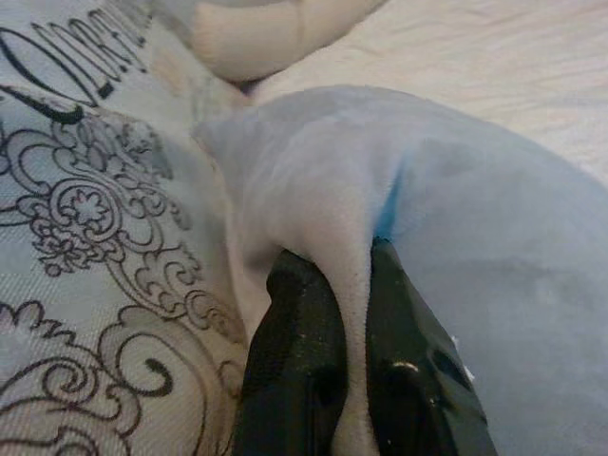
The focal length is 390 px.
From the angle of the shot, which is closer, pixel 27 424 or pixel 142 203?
pixel 27 424

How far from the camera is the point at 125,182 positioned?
0.607 ft

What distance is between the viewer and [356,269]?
0.07 metres

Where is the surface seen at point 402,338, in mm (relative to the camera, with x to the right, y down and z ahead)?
(14, 17, 61)

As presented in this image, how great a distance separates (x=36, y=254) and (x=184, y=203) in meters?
0.10

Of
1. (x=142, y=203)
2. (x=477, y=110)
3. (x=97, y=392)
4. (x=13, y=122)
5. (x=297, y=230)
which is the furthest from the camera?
(x=477, y=110)

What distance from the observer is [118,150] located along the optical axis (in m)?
0.20

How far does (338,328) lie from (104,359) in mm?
84

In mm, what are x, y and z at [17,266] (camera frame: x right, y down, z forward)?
(-86, 11, 112)

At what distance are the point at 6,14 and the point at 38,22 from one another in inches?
1.01

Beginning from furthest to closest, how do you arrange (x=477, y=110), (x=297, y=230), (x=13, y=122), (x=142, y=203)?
(x=477, y=110), (x=142, y=203), (x=13, y=122), (x=297, y=230)

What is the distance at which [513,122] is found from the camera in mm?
473

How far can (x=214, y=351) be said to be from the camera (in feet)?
0.51

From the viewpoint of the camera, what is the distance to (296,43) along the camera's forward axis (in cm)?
92.3

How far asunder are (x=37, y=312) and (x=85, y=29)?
0.911 feet

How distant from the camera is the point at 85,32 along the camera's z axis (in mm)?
293

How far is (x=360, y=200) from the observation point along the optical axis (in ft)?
0.27

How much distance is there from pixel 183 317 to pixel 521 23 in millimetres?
717

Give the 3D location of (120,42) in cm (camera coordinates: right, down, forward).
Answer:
(-17.7, -17.2, 35.7)

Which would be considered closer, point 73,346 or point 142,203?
point 73,346

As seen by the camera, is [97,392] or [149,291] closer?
[97,392]

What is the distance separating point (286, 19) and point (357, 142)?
0.93m

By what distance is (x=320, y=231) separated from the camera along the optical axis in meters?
0.08
